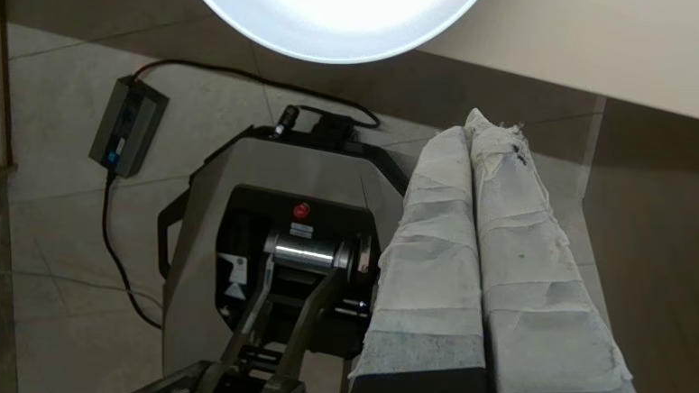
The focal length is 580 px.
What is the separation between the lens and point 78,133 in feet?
4.79

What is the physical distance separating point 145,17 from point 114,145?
293 mm

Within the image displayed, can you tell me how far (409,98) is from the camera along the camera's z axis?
1209mm

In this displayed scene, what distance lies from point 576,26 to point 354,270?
1.01m

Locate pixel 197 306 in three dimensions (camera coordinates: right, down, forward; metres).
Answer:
(-0.297, 0.222, 1.229)

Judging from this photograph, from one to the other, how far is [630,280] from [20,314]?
1642 mm

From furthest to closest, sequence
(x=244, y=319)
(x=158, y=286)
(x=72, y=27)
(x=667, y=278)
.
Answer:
(x=158, y=286), (x=72, y=27), (x=244, y=319), (x=667, y=278)

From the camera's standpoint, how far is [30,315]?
173.9 centimetres

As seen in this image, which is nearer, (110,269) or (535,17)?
(535,17)

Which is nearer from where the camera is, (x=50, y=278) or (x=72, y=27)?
(x=72, y=27)

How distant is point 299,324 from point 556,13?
889 millimetres

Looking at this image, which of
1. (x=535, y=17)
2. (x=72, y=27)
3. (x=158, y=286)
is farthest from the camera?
(x=158, y=286)

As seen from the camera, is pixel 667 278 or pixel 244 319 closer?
pixel 667 278

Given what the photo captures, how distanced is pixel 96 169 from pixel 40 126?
6.39 inches

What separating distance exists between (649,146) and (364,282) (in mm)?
694

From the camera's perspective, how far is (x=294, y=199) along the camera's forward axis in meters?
1.08

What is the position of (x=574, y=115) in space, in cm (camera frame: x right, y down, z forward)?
(45.7, -16.2, 113.0)

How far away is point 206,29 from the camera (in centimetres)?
127.3

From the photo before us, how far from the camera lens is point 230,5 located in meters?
0.19

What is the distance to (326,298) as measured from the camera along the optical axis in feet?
3.67

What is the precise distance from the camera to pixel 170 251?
1247 millimetres

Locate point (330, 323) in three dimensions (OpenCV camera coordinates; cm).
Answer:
(-3.6, 28.7, 134.9)

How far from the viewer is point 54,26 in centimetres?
136.8
